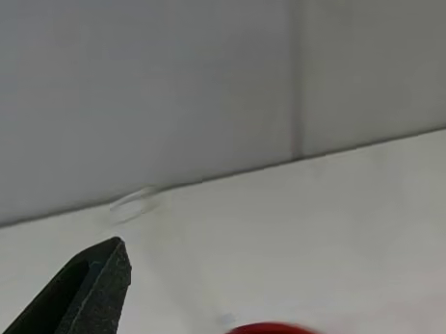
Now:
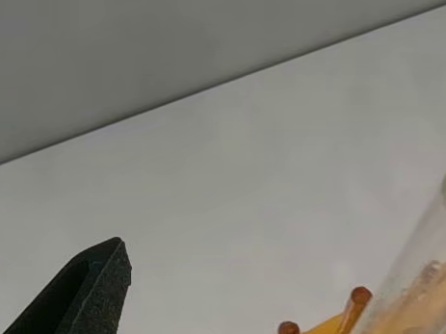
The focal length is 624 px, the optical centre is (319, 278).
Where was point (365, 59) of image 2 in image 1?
out of view
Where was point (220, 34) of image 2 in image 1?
out of view
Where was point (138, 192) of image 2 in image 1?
out of view
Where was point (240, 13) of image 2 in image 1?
out of view
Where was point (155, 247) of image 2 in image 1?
out of view
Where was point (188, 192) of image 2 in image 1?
out of view
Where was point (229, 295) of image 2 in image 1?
out of view
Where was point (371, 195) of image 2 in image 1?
out of view
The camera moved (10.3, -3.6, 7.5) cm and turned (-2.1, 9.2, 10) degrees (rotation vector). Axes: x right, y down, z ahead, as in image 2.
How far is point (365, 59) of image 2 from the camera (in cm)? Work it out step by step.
Match in image 1: out of view, so can't triangulate
Depth: about 37.3 cm
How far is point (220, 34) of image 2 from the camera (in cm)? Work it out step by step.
Match in image 1: out of view, so can't triangulate
Depth: about 32.2 cm
